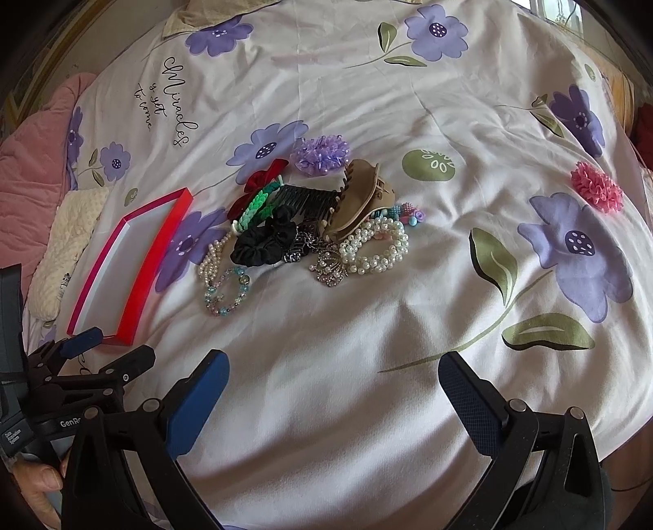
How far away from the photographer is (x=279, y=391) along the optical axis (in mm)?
149

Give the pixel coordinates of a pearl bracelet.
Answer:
(376,244)

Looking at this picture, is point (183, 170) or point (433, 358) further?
point (183, 170)

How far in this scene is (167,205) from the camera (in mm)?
395

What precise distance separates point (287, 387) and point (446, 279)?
138mm

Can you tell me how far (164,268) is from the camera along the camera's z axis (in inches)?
11.83

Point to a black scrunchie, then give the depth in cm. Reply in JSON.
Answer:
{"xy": [266, 241], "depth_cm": 25.1}

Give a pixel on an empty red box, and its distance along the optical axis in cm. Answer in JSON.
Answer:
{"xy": [130, 261], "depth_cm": 33.8}

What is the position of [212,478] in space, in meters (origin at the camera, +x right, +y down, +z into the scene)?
(-0.084, 0.140, 0.121)

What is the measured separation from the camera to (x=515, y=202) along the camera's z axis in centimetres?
22.1

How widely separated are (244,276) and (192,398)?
0.187 meters

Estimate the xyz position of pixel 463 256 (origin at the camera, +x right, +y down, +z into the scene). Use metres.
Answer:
(0.112, -0.020, 0.193)

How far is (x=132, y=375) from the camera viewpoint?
127 mm

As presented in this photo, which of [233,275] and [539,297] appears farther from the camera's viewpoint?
[233,275]

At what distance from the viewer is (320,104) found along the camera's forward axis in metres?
0.420

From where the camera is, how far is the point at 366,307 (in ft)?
0.573

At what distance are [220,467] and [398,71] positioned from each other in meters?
0.678

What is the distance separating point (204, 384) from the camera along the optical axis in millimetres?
84

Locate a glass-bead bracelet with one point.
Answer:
(227,292)

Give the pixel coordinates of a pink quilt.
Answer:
(32, 159)

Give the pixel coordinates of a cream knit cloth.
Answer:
(67, 240)

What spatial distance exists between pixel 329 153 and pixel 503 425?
34.5 centimetres
